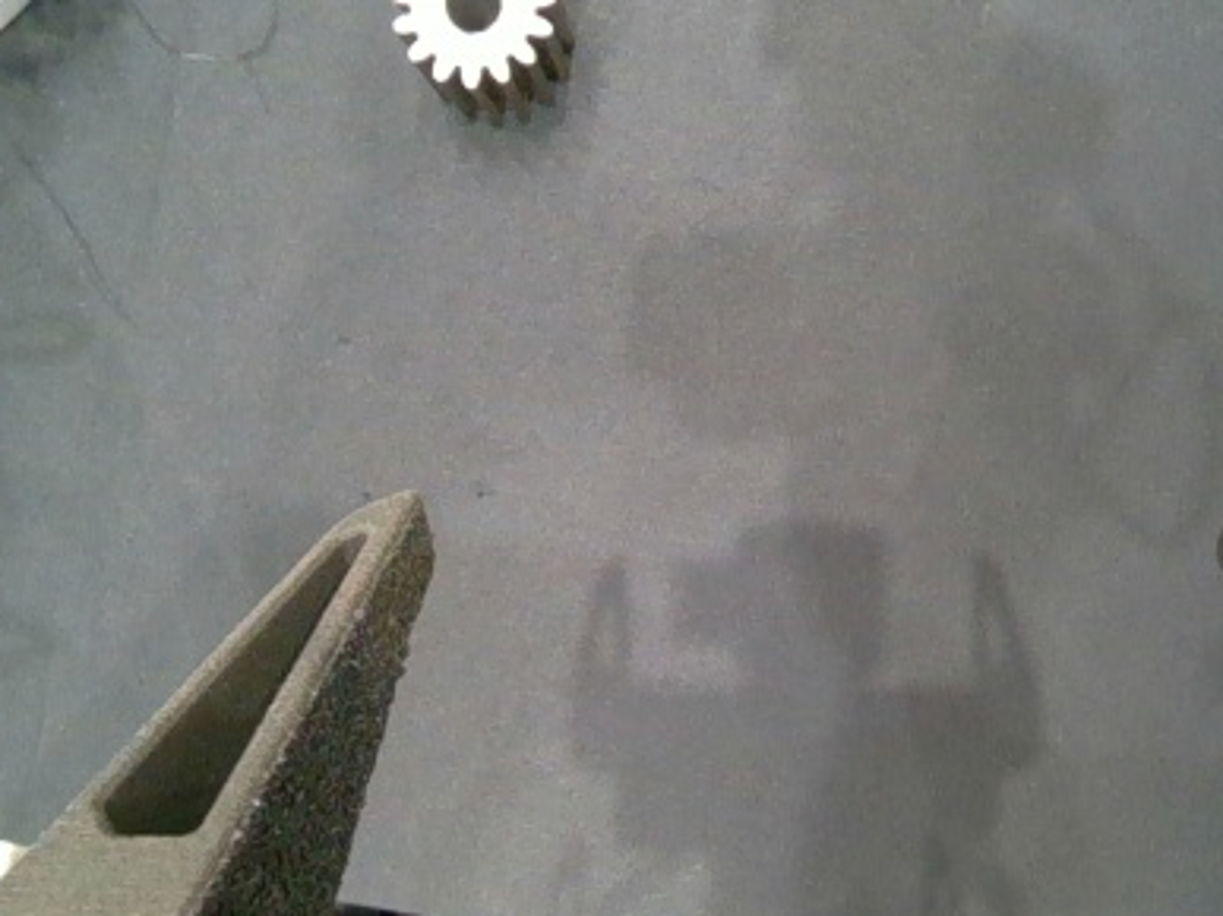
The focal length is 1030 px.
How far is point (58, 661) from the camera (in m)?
0.30
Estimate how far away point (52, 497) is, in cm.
29.8
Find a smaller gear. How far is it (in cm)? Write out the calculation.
Position in the image: (475, 74)
Opposite edges: (409, 58), (567, 58)
Span in pixels = 567 − 409 = 158 px
Physical span ≈ 4.1 cm
Depth = focal length × physical span / span in pixels = 1030 × 4.1 / 158 = 26.7 cm
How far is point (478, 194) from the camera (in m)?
0.29
